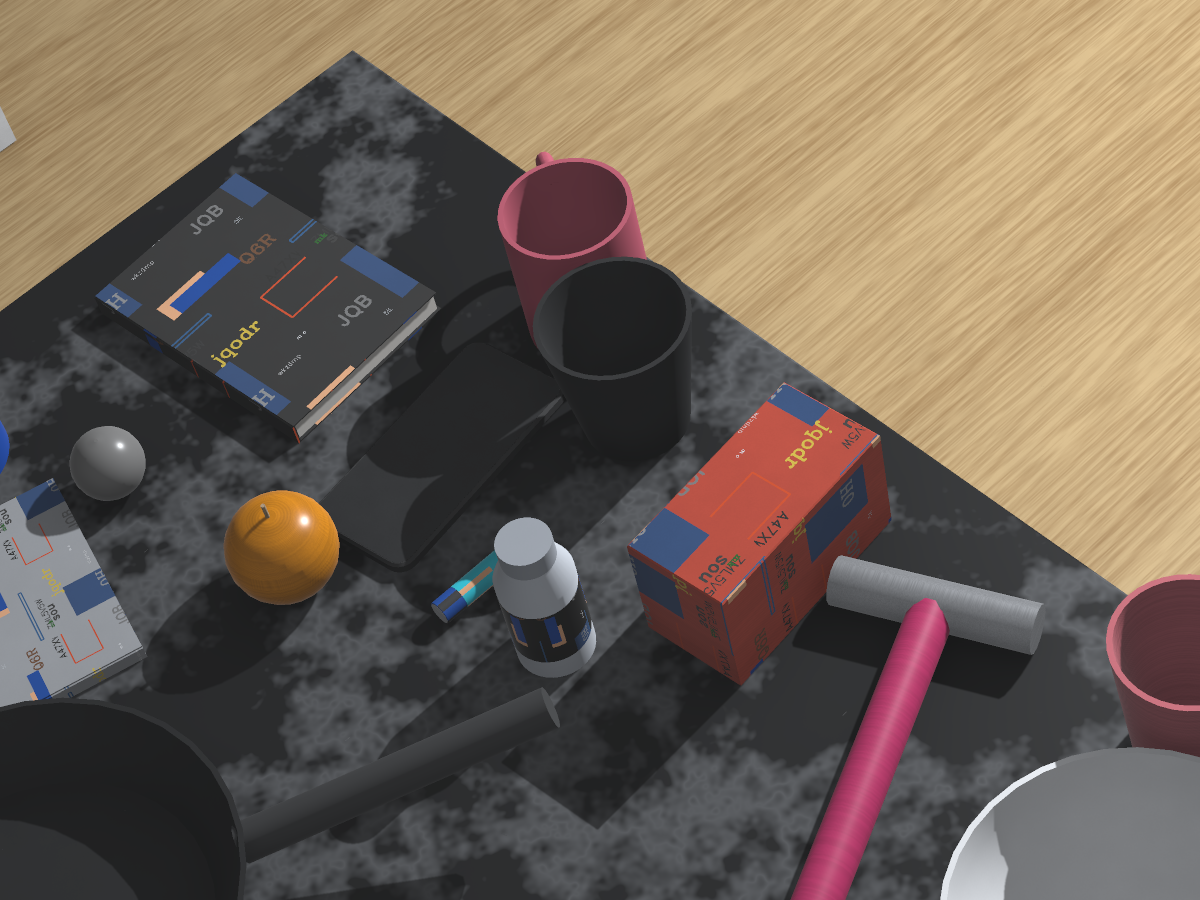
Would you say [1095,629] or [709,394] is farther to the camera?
[709,394]

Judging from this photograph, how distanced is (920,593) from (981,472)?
1168mm

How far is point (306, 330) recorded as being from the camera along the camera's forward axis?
1569 millimetres

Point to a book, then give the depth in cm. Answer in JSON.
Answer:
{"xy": [268, 306], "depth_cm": 158.6}

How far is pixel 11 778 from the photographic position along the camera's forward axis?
4.640 ft

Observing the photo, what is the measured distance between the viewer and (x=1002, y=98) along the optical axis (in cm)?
281.3

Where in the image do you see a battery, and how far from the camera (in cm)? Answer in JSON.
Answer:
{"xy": [466, 590], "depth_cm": 143.8}

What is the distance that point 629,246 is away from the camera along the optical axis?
148.4 centimetres

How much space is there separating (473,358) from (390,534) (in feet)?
0.421

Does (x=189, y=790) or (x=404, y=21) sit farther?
(x=404, y=21)

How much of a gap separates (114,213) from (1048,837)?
6.141 feet

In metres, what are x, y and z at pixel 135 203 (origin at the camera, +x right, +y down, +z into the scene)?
(-0.512, -0.272, 2.935)

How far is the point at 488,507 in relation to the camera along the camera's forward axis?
148.6 centimetres

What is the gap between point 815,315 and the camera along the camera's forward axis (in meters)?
2.674

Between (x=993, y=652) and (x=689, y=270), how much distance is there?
1400 mm

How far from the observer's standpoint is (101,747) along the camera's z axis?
1.403m

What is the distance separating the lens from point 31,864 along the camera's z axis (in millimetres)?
1388

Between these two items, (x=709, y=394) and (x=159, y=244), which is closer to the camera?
(x=709, y=394)

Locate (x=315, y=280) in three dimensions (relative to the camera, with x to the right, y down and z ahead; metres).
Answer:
(-0.170, -0.101, 1.593)
